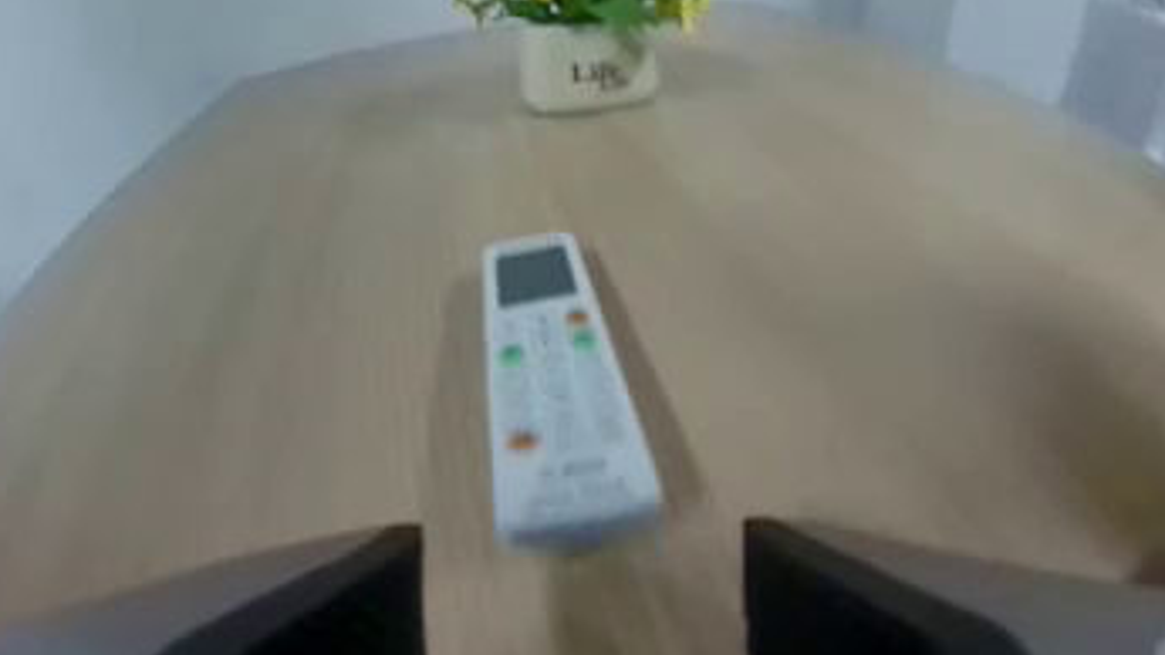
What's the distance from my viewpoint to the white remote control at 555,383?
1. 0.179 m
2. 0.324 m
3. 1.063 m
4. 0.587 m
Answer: 1. 0.179 m
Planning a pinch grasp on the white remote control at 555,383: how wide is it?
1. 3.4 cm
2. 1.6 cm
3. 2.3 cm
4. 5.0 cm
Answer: 4. 5.0 cm
